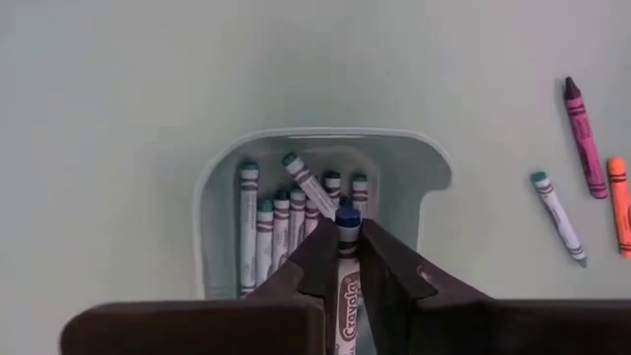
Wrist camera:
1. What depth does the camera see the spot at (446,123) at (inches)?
Roughly 8.0 inches from the viewpoint.
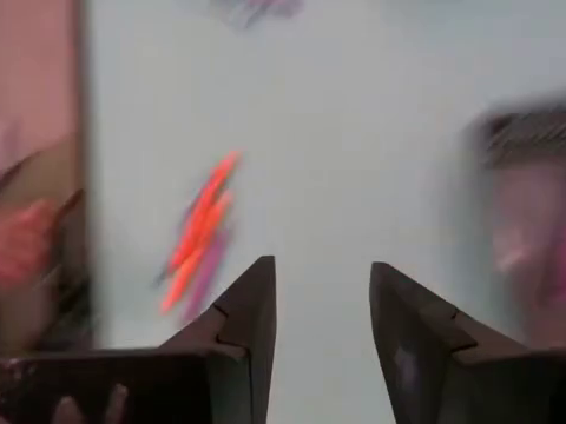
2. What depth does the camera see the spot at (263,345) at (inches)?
Roughly 3.1 inches from the viewpoint.
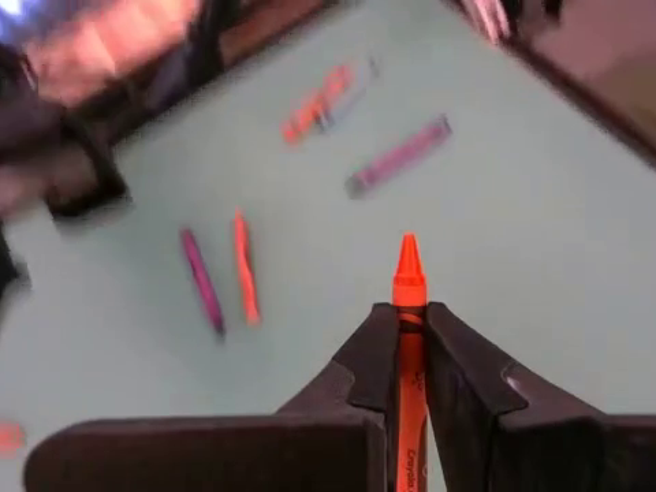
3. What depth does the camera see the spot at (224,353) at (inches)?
Roughly 13.0 inches from the viewpoint.
